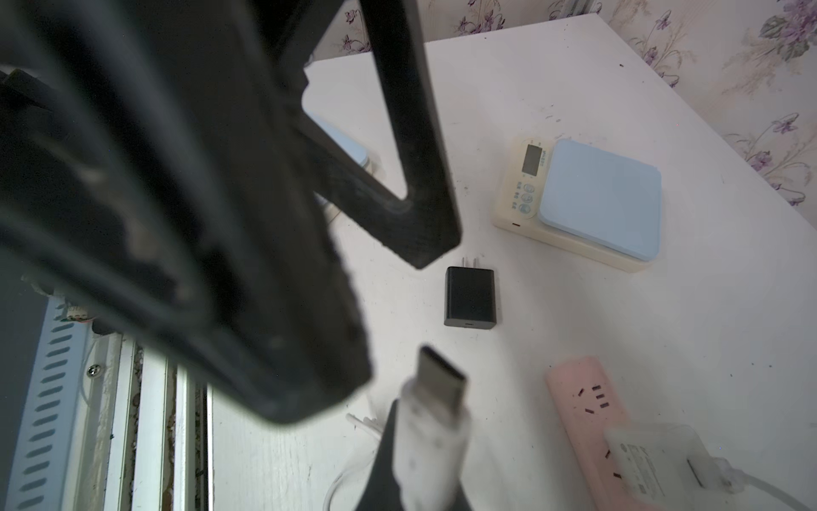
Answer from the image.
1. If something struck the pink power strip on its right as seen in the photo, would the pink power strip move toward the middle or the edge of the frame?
the middle
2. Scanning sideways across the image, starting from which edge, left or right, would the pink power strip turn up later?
left
